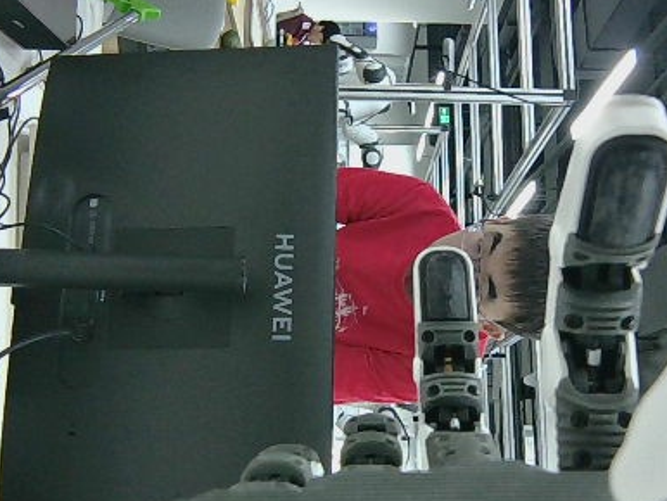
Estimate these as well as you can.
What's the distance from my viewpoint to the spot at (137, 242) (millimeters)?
822mm
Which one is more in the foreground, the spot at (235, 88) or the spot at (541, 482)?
the spot at (541, 482)
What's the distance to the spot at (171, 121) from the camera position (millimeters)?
860mm
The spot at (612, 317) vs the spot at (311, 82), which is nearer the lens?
the spot at (612, 317)
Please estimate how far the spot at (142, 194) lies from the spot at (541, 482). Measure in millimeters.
765mm
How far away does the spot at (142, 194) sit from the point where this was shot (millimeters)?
838mm
